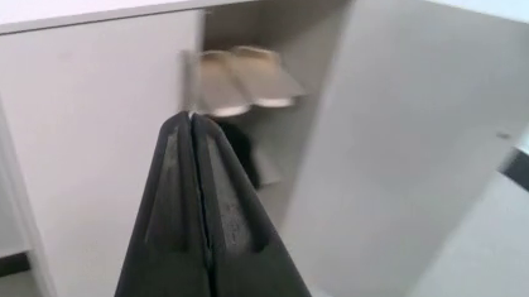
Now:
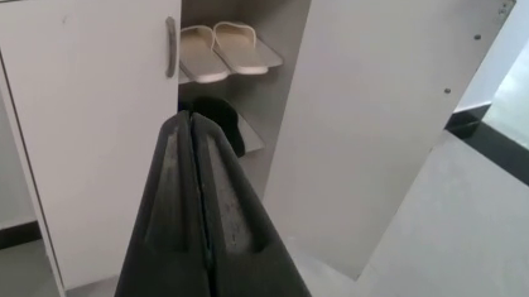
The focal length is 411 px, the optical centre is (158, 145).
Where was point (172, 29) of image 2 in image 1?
[186, 63]
